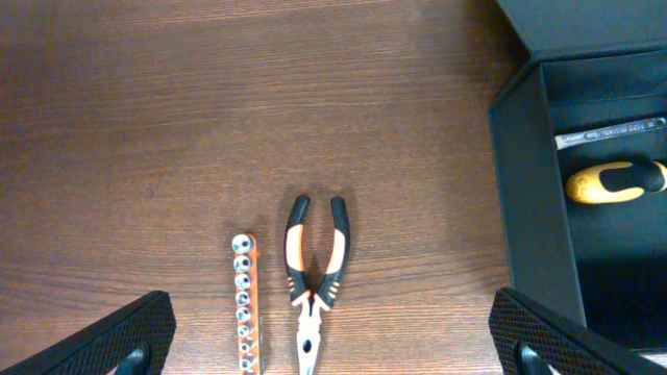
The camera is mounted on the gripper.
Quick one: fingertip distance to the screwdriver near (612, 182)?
26.2 cm.
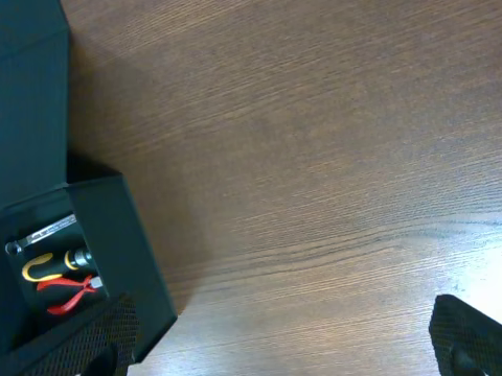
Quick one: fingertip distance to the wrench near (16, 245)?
44.9 cm.
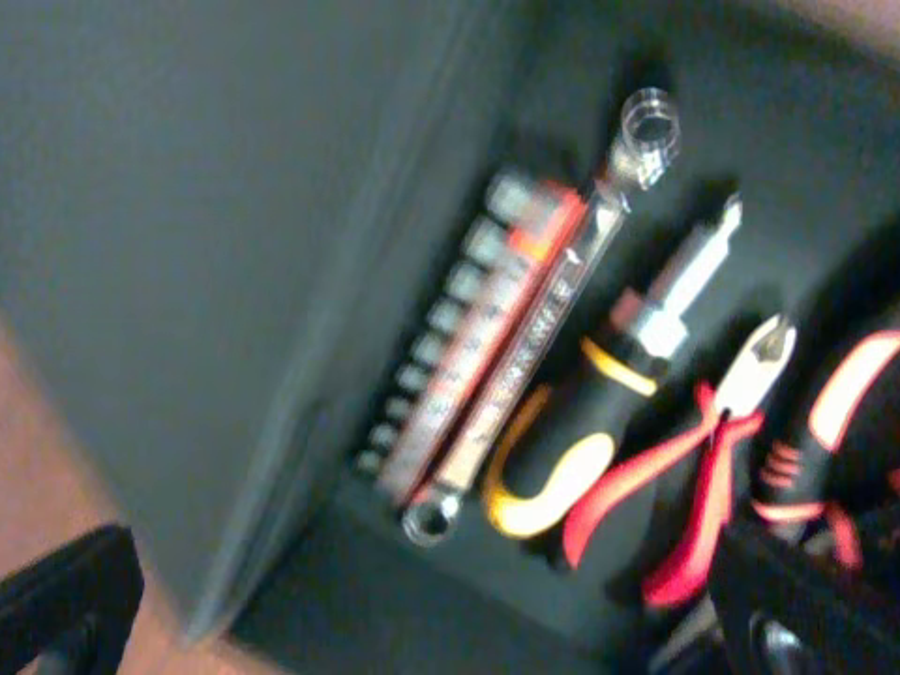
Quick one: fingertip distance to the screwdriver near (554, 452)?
10.3 cm.
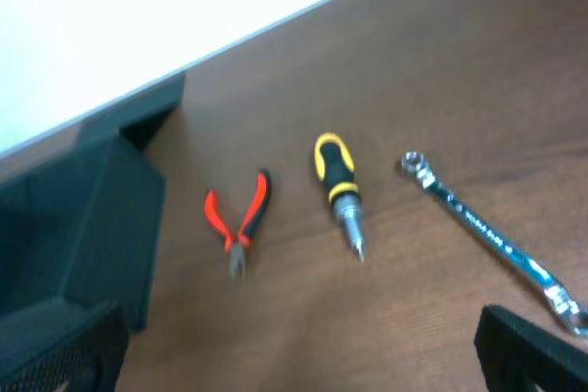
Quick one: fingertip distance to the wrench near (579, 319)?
18.6 cm.
